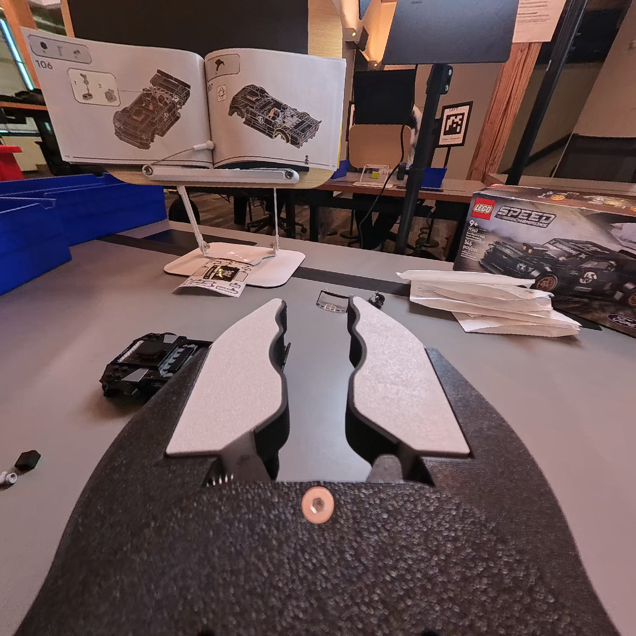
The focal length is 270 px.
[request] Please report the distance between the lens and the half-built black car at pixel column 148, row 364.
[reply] 24cm
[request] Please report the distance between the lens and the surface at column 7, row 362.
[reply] 27cm
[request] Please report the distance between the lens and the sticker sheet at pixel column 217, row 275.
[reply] 43cm
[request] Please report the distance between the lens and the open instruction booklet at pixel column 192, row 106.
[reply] 34cm
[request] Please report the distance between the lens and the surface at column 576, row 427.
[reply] 23cm
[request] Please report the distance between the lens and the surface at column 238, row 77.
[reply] 33cm
